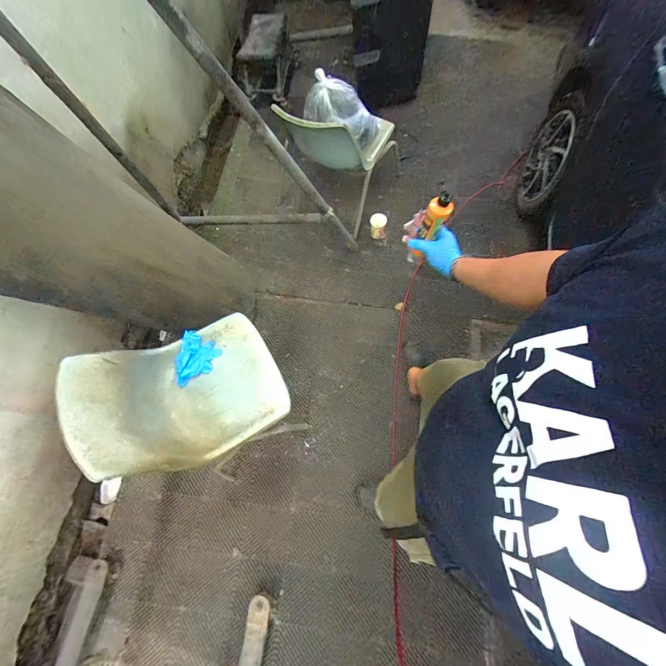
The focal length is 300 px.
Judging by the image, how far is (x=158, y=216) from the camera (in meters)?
1.25

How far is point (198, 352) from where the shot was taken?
1160mm

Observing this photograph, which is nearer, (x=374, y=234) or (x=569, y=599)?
(x=569, y=599)

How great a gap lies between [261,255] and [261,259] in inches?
1.02

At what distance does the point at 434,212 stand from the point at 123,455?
99.1 centimetres

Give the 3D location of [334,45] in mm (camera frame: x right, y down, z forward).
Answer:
(9, -1968, 2071)

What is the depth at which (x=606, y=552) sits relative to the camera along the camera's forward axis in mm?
180

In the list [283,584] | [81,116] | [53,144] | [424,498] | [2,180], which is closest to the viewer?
[424,498]

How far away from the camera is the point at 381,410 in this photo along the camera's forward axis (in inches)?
58.93

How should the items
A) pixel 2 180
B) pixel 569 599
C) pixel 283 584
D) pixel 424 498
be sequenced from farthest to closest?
pixel 283 584
pixel 2 180
pixel 424 498
pixel 569 599

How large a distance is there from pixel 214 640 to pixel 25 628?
80.8 cm

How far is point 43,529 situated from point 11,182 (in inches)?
53.76

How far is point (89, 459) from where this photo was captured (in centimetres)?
74.9

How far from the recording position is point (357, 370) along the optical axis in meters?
1.57

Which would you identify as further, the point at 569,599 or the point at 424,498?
the point at 424,498

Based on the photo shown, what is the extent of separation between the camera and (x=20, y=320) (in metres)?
1.11

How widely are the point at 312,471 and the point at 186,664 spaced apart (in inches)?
33.12

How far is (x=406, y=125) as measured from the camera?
6.598ft

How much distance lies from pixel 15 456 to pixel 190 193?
1716mm

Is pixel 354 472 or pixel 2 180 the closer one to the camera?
pixel 2 180

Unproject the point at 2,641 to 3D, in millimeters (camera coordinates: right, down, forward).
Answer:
(-1292, 1207, 1183)

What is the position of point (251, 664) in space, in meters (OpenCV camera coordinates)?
(-0.294, 1.199, 1.096)

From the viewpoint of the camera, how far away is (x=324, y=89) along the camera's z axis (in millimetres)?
1378
